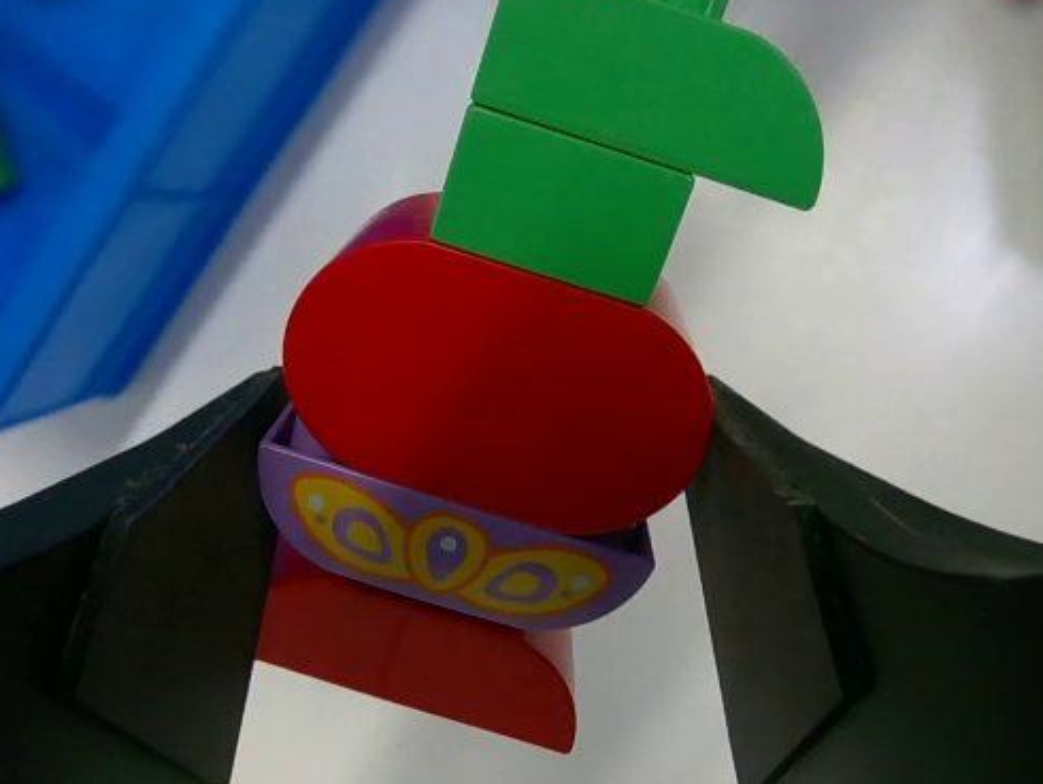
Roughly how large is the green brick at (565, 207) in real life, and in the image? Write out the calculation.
Physical span ~ 3.1 cm
Edges: (450, 171), (671, 241)
Span in the image = sqrt((671 - 450)**2 + (241 - 171)**2) = 232 px
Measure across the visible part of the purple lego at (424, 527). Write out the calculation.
Physical span ~ 6.0 cm
Edges: (260, 473), (630, 595)
Span in the image = sqrt((630 - 260)**2 + (595 - 473)**2) = 390 px
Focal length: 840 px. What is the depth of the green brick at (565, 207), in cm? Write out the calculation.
Distance from the camera = focal length * physical span / span in the image = 840 * 3.1 / 232 = 11.2 cm
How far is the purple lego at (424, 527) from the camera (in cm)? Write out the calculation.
Distance from the camera = focal length * physical span / span in the image = 840 * 6.0 / 390 = 12.9 cm
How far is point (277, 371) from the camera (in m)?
0.146
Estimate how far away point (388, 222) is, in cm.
12.4
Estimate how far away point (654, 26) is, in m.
0.103
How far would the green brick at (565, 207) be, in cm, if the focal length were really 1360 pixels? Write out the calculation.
Distance from the camera = focal length * physical span / span in the image = 1360 * 3.1 / 232 = 18.2 cm
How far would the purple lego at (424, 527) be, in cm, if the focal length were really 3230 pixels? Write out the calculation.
Distance from the camera = focal length * physical span / span in the image = 3230 * 6.0 / 390 = 49.7 cm
